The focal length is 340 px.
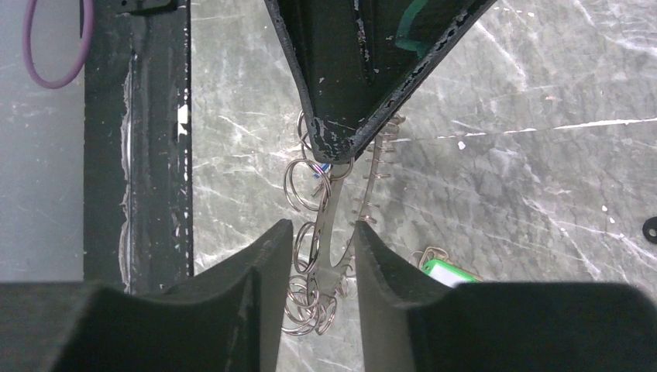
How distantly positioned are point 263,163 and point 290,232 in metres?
0.19

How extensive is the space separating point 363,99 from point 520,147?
23.3 centimetres

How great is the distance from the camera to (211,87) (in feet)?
1.10

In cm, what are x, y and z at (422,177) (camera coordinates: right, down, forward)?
(7.7, -0.6, 29.4)

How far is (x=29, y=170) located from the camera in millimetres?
360

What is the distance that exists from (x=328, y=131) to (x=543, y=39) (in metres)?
0.27

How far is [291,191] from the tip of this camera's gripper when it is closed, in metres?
0.17

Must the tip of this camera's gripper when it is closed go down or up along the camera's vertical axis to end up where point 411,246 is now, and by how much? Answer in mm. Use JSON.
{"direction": "down", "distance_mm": 35}

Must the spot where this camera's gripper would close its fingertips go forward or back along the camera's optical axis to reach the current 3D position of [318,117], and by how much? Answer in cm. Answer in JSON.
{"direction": "back", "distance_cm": 3.8}

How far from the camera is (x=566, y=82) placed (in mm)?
280

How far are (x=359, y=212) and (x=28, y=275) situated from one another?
13.98 inches

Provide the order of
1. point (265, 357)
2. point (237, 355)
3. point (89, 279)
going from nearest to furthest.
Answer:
point (237, 355) < point (265, 357) < point (89, 279)

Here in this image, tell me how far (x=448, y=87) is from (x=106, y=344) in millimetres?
306

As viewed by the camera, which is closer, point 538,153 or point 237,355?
point 237,355

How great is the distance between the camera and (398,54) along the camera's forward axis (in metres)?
0.09

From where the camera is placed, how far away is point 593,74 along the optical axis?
0.28 meters

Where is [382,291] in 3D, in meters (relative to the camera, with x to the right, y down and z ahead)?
(0.010, 0.022, 0.070)

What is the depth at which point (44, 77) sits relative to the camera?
1.200ft

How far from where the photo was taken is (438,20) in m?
0.08

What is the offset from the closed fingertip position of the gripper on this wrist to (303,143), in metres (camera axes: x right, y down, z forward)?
(-0.023, -0.056, 0.156)

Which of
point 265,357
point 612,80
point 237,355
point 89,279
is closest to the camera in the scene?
point 237,355

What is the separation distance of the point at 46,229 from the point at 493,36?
0.48 m

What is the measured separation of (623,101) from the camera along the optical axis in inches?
10.68

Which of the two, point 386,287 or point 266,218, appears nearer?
point 386,287

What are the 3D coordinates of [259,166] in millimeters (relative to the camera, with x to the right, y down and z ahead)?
(-72, -17, 320)

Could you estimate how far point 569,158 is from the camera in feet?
0.90

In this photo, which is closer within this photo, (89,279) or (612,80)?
(612,80)
